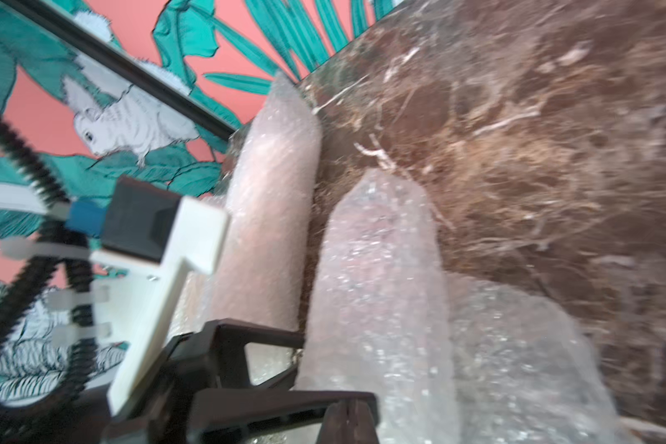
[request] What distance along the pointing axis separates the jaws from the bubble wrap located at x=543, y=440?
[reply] Approximately 2.5 cm.
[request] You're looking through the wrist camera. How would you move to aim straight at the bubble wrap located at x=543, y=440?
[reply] About 9.9 cm right and 5.1 cm down.
